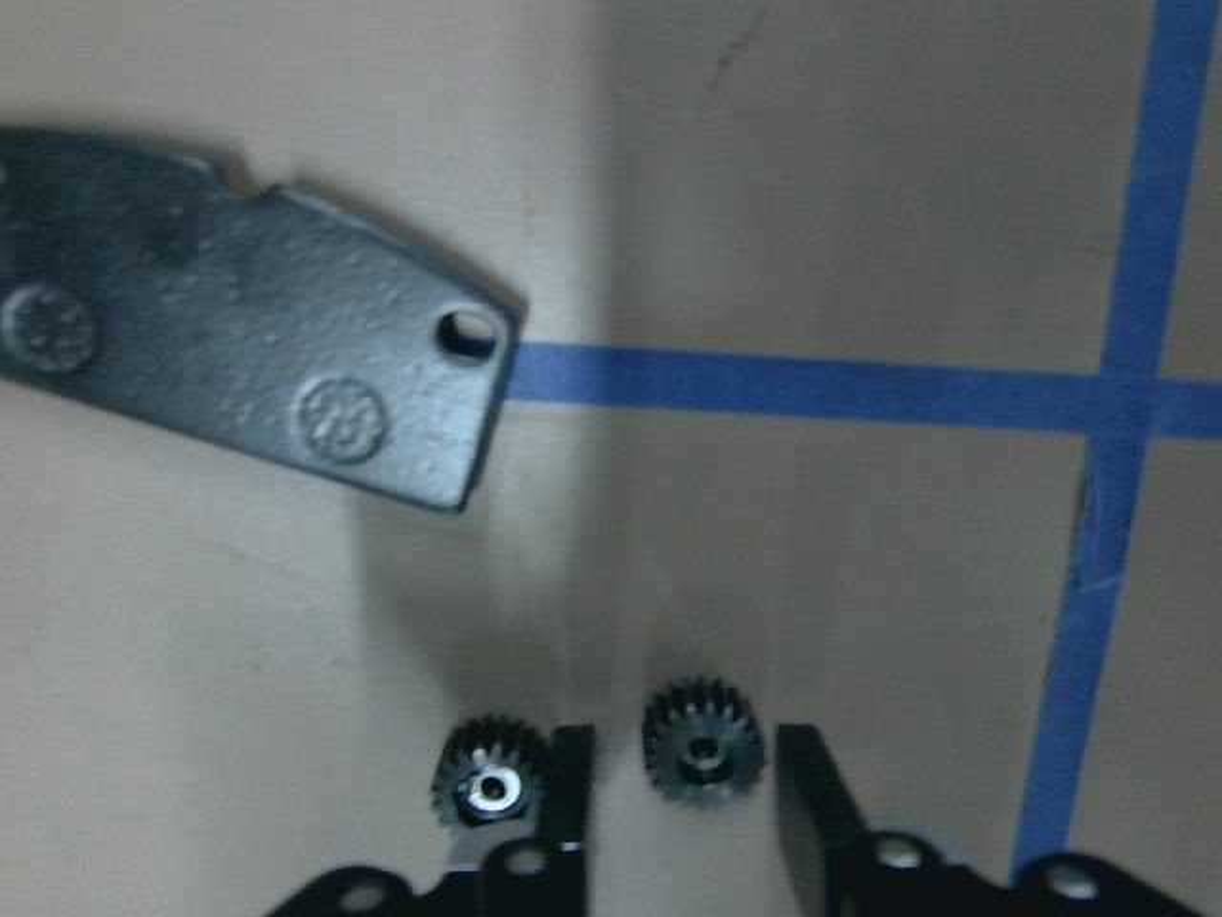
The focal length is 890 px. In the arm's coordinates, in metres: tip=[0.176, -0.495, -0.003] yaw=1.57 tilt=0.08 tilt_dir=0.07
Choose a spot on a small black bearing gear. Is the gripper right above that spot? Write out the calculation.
Small black bearing gear: pixel (701, 736)
Where the gripper would land: (684, 779)
Gap right in the image ≈ 0.003 m
Gap up in the image ≈ 0.010 m
Image right, in the arm's axes = (cos(yaw), sin(yaw)) = (cos(1.57), sin(1.57)) = (0.001, 1.000)
Image up, in the arm's axes = (-sin(yaw), cos(yaw)) = (-1.000, 0.001)
Move = gap right × image right + gap up × image up = 0.003 × (0.001, 1.000) + 0.010 × (-1.000, 0.001) = (-0.010, 0.003) m
Target = tip + move = (0.176, -0.495) + (-0.010, 0.003) = (0.166, -0.492) m
Distance to move = √((-0.010)² + 0.003²) = 0.010 m
Lined up (within 0.02 m)? 0.010 < 0.02, so yes
